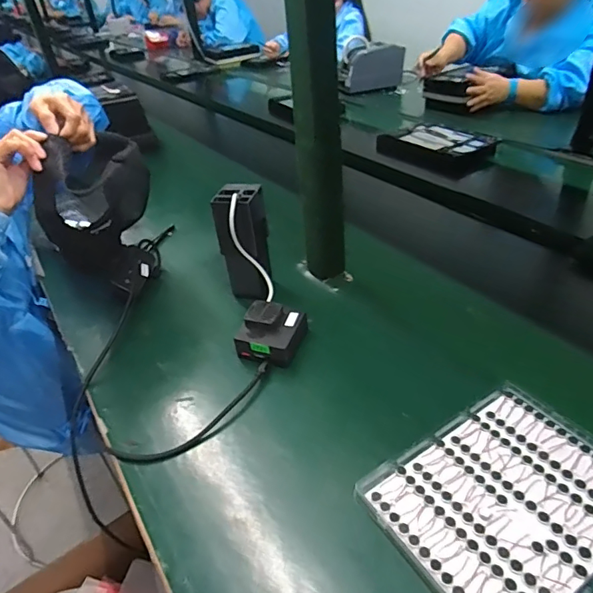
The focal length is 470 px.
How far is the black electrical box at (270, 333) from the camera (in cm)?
59.1
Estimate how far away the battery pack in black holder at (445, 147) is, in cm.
111.6
